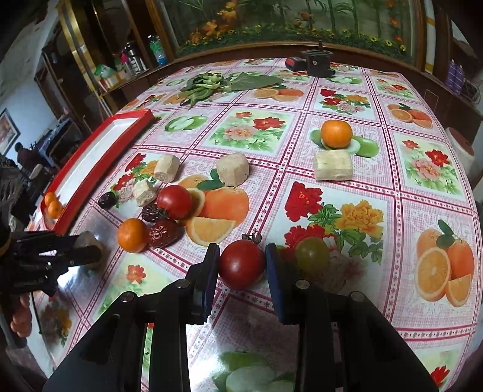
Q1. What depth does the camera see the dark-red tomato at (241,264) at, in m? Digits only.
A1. 0.10

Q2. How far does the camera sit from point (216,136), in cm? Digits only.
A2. 23

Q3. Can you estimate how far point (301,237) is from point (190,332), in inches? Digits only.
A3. 4

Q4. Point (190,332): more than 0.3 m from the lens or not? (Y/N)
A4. N

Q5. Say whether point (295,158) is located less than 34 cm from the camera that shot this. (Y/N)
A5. Y

